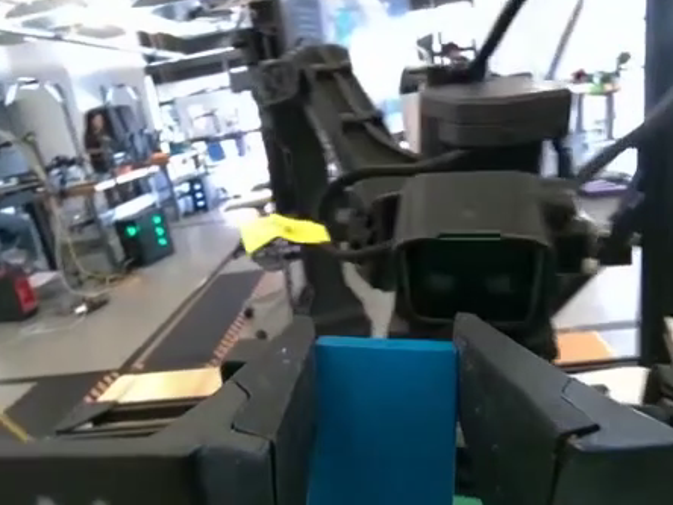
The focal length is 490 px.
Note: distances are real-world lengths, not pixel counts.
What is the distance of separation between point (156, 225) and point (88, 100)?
1.436 meters

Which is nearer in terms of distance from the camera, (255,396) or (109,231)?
(255,396)

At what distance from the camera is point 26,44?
457.4cm

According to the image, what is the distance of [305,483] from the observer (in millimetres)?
88

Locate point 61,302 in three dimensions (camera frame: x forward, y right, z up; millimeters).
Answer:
(3815, -2163, -393)

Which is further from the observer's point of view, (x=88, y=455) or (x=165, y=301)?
(x=165, y=301)

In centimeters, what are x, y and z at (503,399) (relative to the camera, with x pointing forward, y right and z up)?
(7.5, 2.6, -2.3)

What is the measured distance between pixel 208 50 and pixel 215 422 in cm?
576.3

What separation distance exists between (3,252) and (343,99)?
14.963 feet

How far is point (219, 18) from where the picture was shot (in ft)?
17.117

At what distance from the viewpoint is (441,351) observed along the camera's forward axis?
9.5cm

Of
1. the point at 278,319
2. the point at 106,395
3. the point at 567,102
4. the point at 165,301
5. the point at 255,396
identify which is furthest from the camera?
the point at 165,301

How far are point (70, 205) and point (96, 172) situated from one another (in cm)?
45.8

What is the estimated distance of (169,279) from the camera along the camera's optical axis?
4.004 m

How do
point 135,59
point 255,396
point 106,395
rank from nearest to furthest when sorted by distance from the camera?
point 255,396 < point 106,395 < point 135,59

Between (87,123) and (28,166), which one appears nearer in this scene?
(28,166)

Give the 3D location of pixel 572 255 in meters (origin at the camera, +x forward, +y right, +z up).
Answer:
(0.167, 0.080, -0.001)

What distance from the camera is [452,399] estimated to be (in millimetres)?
94

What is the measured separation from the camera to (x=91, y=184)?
4.316m

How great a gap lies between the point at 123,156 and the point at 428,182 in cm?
515.6

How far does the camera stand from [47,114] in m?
4.413

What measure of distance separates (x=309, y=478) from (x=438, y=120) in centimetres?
16.3

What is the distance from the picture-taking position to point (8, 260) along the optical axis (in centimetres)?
401.4
